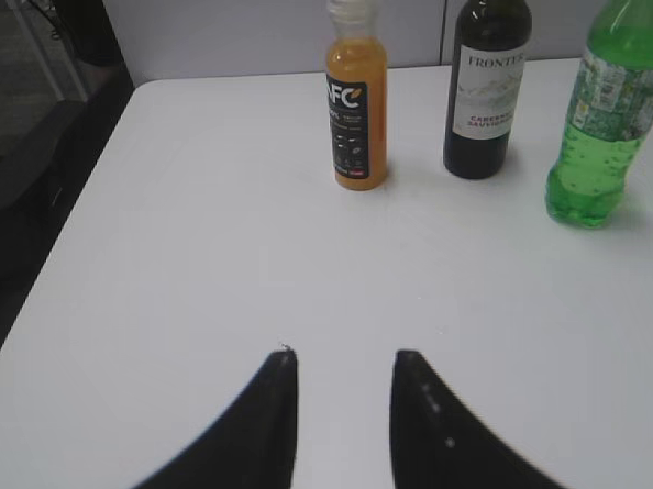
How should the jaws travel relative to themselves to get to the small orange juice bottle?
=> right 0.015 m, up 0.067 m, forward 0.356 m
